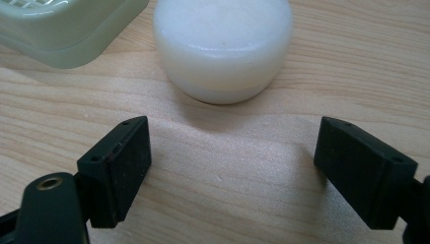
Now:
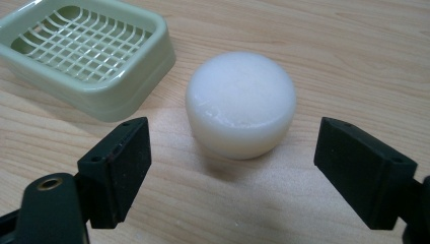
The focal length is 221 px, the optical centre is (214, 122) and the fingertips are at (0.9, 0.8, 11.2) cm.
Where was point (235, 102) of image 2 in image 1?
[213, 22]
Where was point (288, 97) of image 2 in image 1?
[282, 14]
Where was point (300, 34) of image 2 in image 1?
out of view
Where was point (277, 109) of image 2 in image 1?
[268, 28]
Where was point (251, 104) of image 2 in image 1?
[234, 22]
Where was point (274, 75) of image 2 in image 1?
out of view
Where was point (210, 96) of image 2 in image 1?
[182, 16]
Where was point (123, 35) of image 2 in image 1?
out of view
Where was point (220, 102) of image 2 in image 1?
[194, 22]
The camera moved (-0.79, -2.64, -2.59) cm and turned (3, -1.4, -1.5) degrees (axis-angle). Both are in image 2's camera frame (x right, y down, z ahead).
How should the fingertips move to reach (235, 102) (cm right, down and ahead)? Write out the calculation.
In image 1: (213, 22)
Lens distortion: small
With the camera's turn undone = (213, 22) rotated by (-3, 1.4, 1.5) degrees = (221, 36)
Disparity in y = 36 - 102 = -66 px
Pixels from centre = 36 - 122 = -86 px
Depth = (focal length * move down - pixels from centre * move ahead) / disparity = (221 * (-2.64) - (-86) * (-2.59)) / (-66) = (-583.44 - 222.74) / (-66) = -806.18 / (-66) = 12.2 cm
Right of the camera = (x - centre x) * depth / focal length = (235 - 214) * 12.2 / 221 = 1.2 cm
Down from the camera = (y - centre y) * depth / focal length = (102 - 122) * 12.2 / 221 = -1.1 cm
Offset = (right, down, depth) - fingertips = (1.2, -1.1, 12.2) - (0.9, 0.8, 11.2) = (0.3, -1.9, 1.0) cm
Would closing now pinch that exact spot? maybe
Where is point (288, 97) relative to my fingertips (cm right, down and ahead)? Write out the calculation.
In image 1: (282, 14)
Lens distortion: small
With the camera's turn undone = (282, 14) rotated by (-3, 1.4, 1.5) degrees = (289, 29)
Disparity in y = 29 - 97 = -68 px
Pixels from centre = 29 - 122 = -93 px
Depth = (focal length * move down - pixels from centre * move ahead) / disparity = (221 * (-2.64) - (-93) * (-2.59)) / (-68) = (-583.44 - 240.87) / (-68) = -824.31 / (-68) = 12.1 cm
Right of the camera = (x - centre x) * depth / focal length = (288 - 214) * 12.1 / 221 = 4.1 cm
Down from the camera = (y - centre y) * depth / focal length = (97 - 122) * 12.1 / 221 = -1.4 cm
Offset = (right, down, depth) - fingertips = (4.1, -1.4, 12.1) - (0.9, 0.8, 11.2) = (3.2, -2.2, 0.9) cm
Would closing now pinch that exact spot? no
